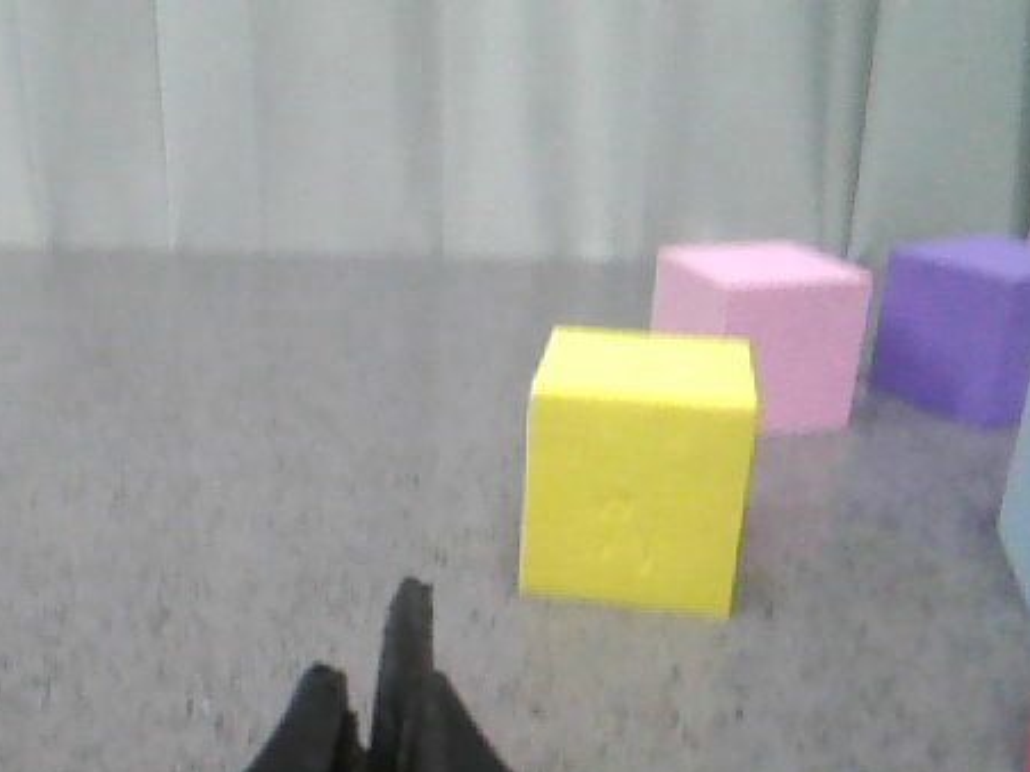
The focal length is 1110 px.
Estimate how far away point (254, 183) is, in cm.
73.8
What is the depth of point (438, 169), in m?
0.73
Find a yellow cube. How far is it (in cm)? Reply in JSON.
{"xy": [641, 420], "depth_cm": 30.1}
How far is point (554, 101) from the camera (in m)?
0.70
